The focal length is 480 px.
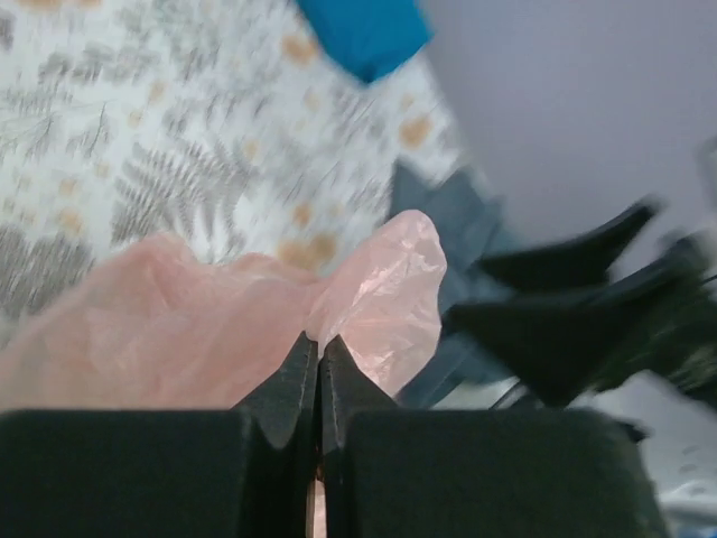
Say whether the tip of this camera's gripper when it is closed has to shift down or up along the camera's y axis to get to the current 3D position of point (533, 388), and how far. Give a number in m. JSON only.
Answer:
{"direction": "down", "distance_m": 0.044}

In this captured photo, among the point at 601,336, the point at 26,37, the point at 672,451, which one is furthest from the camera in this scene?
the point at 672,451

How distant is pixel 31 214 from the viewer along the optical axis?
322 millimetres

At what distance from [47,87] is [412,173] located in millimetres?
398

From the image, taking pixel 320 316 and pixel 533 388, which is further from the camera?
pixel 533 388

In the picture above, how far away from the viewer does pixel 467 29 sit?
0.739 meters

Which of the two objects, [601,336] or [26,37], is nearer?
[601,336]

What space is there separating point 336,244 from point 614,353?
301 mm

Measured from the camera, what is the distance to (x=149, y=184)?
0.386 metres

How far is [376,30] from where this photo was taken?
0.632m

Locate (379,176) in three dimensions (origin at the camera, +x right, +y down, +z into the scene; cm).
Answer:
(2.3, -10.8, 57.0)

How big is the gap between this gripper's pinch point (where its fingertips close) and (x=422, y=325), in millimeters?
40

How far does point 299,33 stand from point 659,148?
47.3 cm

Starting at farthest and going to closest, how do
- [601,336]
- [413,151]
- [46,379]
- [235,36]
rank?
[413,151], [235,36], [46,379], [601,336]

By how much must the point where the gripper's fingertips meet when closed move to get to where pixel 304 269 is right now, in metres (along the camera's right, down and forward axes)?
(-0.041, -0.020, 0.307)

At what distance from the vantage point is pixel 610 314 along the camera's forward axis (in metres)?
0.236

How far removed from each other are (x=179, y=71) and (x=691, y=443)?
1.871ft

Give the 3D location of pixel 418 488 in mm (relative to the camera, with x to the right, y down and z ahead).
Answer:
(4, 14, 31)

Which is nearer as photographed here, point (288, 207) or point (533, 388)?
point (533, 388)

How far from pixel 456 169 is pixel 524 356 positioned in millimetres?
455

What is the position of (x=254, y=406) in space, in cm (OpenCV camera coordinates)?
(-1.9, 2.4, 8.4)

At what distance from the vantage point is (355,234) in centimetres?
51.6

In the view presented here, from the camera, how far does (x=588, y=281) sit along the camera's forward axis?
1.100 feet

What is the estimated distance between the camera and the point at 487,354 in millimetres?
274

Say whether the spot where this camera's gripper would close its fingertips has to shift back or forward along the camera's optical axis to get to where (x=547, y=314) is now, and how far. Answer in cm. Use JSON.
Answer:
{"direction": "forward", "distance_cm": 10.3}

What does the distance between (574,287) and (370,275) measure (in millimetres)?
236

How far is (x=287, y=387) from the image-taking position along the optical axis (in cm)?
9.5
